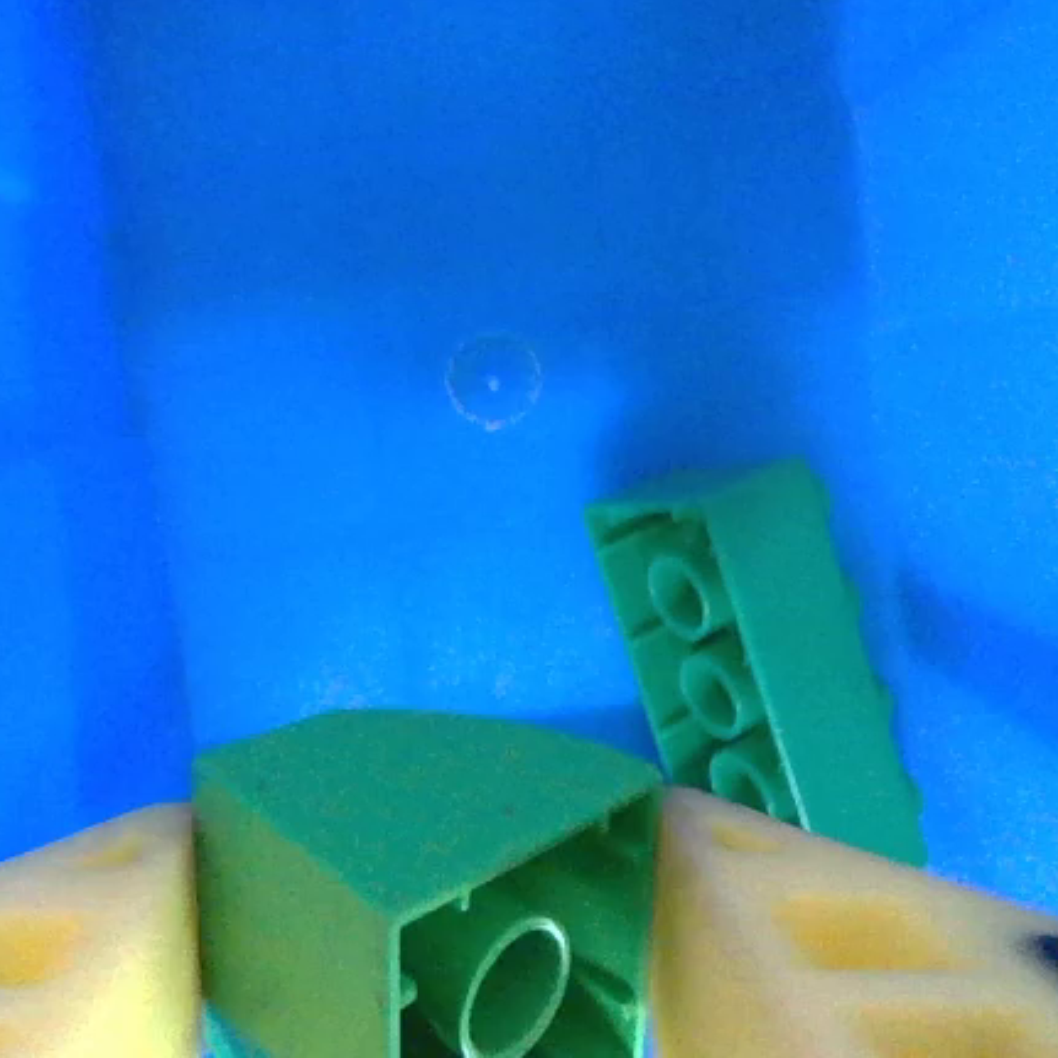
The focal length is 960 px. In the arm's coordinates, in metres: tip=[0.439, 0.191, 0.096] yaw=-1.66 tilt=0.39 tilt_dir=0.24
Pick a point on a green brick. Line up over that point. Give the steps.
Green brick: pixel (423, 862)
Where the gripper would land: (422, 844)
Error right in the image ≈ 0.002 m
Error up in the image ≈ 0.007 m
Image right, in the arm's axes = (cos(yaw), sin(yaw)) = (cos(-1.66), sin(-1.66)) = (-0.089, -0.996)
Image up, in the arm's axes = (-sin(yaw), cos(yaw)) = (0.996, -0.089)
Move = error right * image right + error up * image up = 0.002 * (-0.089, -0.996) + 0.007 * (0.996, -0.089) = (0.007, -0.003) m
New position = tip + move = (0.439, 0.191) + (0.007, -0.003) = (0.446, 0.188) m
Distance to move = sqrt(0.007^2 + (-0.003)^2) = 0.008 m
Lined up before the move (within 0.02 m)? 0.008 < 0.02, so yes
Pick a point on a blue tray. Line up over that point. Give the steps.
Blue tray: pixel (352, 246)
Where the gripper would land: (422, 844)
Error right in the image ≈ -0.020 m
Error up in the image ≈ 0.071 m
Image right, in the arm's axes = (cos(yaw), sin(yaw)) = (cos(-1.66), sin(-1.66)) = (-0.089, -0.996)
Image up, in the arm's axes = (-sin(yaw), cos(yaw)) = (0.996, -0.089)
Move = error right * image right + error up * image up = -0.020 * (-0.089, -0.996) + 0.071 * (0.996, -0.089) = (0.072, 0.014) m
New position = tip + move = (0.439, 0.191) + (0.072, 0.014) = (0.511, 0.205) m
Distance to move = sqrt(0.072^2 + 0.014^2) = 0.073 m
Lined up before the move (within 0.02 m)? 0.073 >= 0.02, so no
